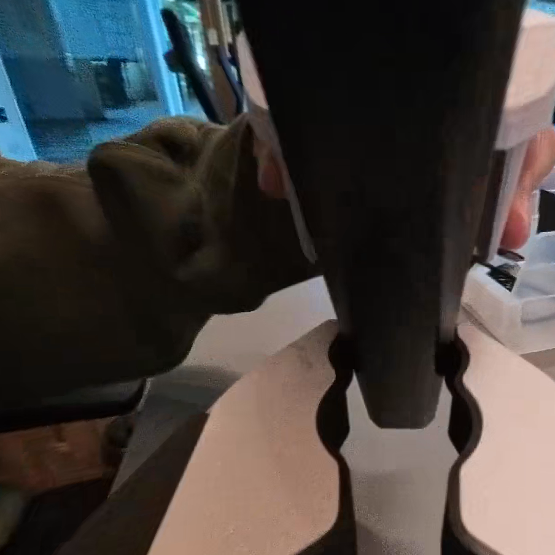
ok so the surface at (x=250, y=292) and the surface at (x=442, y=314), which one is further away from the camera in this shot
the surface at (x=250, y=292)
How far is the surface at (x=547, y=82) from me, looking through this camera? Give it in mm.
89 millimetres
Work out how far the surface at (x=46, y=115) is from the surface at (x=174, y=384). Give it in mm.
5903 millimetres
